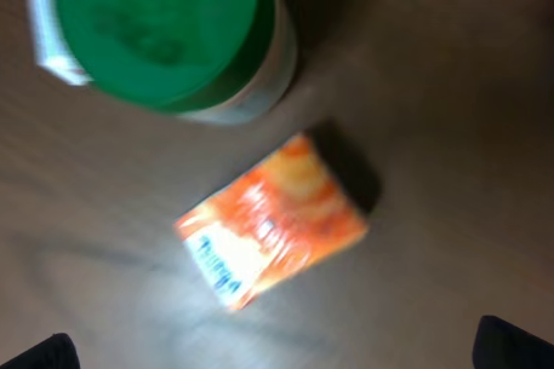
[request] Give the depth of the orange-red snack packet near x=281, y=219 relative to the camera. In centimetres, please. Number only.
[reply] 16.9
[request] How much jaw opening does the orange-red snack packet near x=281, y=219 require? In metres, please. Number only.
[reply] 0.047
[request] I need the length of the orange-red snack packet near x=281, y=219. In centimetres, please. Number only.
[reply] 7.2
